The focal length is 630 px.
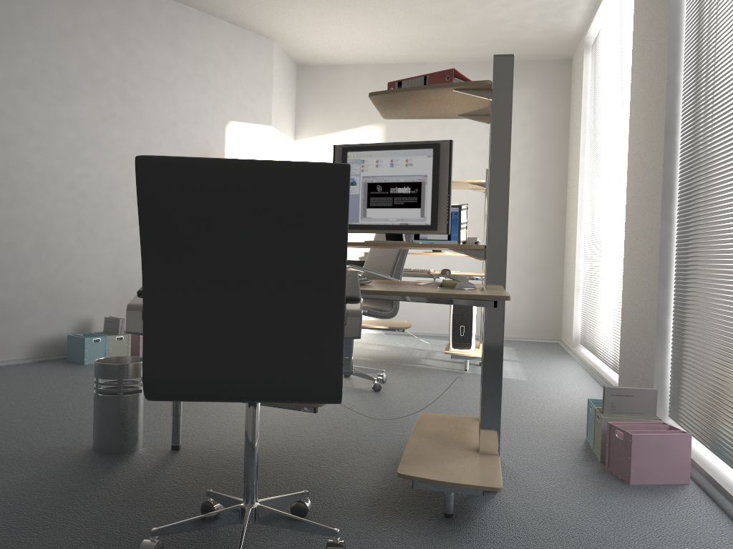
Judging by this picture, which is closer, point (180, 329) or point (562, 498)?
point (180, 329)

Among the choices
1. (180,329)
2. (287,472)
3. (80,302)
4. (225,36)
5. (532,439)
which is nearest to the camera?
(180,329)

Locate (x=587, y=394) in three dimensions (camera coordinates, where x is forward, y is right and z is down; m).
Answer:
(4.07, 1.42, 0.77)

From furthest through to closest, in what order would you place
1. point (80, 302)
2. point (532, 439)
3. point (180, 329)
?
point (80, 302) → point (532, 439) → point (180, 329)

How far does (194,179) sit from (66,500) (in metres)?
1.30

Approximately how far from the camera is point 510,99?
7.36 ft

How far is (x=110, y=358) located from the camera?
8.99 ft

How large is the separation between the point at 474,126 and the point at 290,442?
490 centimetres

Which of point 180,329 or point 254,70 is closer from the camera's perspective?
point 180,329

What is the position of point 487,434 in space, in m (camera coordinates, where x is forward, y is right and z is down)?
(2.28, 0.43, 0.58)

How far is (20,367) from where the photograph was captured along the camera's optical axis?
4395 millimetres

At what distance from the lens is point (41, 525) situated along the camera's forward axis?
6.22 feet

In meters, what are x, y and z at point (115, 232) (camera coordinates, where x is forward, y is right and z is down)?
(5.09, -2.01, -0.34)

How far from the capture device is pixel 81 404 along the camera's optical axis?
3.39 metres

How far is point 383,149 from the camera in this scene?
103 inches

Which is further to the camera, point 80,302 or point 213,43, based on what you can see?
point 213,43

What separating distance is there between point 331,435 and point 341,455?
298 millimetres

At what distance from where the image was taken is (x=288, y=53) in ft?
22.3

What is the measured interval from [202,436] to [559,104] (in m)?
5.36

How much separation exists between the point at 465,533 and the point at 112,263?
158 inches

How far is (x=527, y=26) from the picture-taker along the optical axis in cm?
578

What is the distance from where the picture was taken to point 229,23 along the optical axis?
5935 mm

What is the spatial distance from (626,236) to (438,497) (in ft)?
7.80
